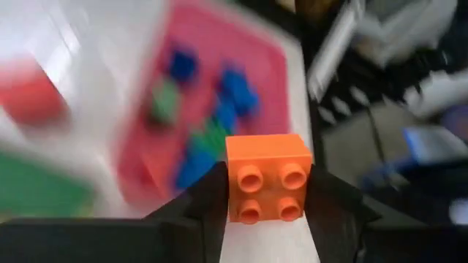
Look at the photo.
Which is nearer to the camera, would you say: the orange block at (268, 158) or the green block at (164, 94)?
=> The orange block
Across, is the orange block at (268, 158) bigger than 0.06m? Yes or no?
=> No
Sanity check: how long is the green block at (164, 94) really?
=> About 0.039m
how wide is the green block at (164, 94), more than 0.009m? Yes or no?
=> Yes
